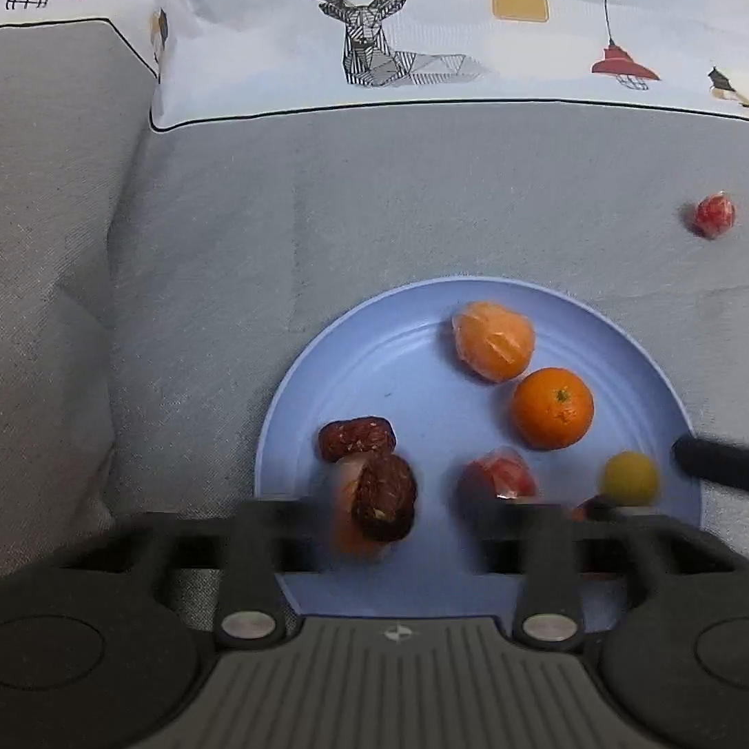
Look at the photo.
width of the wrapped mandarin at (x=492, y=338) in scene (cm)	4.0
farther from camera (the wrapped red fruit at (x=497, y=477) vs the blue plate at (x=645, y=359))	blue plate
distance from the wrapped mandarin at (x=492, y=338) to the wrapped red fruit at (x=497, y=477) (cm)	6.4
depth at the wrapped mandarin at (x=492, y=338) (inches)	9.0
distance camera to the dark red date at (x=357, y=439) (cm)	20.8
